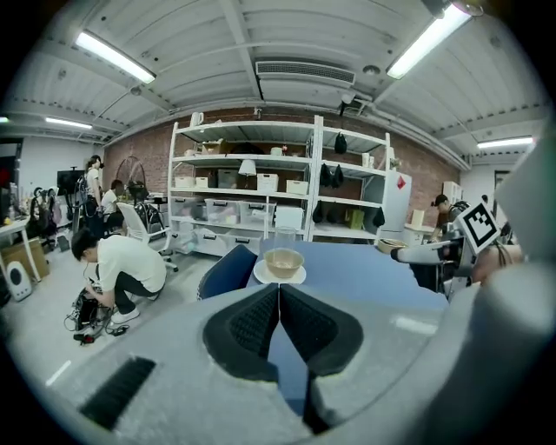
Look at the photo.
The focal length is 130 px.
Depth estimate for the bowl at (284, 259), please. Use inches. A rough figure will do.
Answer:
Close to 15 in.
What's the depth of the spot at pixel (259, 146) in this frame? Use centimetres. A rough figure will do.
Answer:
Somewhere near 201 cm.
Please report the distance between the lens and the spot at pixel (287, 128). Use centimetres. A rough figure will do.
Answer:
146 cm.
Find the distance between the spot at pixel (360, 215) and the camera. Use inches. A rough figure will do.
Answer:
69 in or so.
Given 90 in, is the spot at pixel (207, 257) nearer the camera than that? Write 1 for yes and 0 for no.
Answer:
1
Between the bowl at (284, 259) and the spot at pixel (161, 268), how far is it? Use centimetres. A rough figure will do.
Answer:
Best guess: 119 cm.
